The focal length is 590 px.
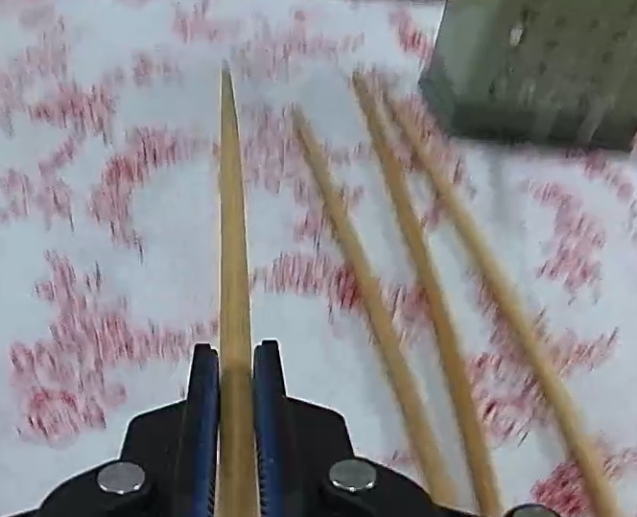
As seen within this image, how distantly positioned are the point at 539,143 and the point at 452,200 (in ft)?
0.264

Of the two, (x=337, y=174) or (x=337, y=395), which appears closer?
(x=337, y=395)

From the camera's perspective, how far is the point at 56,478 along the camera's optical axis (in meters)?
0.149

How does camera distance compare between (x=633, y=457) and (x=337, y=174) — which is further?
(x=337, y=174)

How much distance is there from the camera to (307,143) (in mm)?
257

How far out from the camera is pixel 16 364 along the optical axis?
0.168 m

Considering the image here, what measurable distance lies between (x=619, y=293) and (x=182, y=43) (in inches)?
9.68

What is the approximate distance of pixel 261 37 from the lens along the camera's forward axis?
0.306 metres

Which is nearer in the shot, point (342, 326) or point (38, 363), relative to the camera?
point (38, 363)

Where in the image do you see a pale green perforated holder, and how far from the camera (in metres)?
(575, 22), 0.233 metres

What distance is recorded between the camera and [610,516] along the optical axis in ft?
0.551

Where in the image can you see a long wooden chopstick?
[234,214]

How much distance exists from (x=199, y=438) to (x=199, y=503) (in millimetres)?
14

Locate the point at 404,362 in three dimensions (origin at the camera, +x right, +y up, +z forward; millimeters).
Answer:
(29, -34, 194)

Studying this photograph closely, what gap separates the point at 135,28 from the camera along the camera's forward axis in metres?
0.292

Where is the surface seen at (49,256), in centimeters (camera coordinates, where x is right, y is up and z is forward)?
(-9.6, 0.0, 19.7)

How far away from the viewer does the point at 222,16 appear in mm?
313

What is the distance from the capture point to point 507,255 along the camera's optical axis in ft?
0.774
